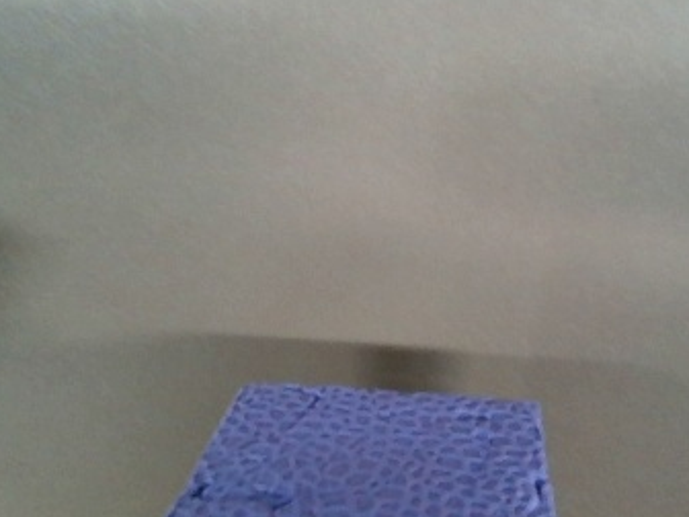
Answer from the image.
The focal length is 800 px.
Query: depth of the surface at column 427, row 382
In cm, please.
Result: 20.1cm
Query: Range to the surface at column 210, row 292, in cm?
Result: 20.1cm
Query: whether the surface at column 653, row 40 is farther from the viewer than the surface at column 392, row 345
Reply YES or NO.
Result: NO
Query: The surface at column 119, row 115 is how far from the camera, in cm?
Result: 19.2cm
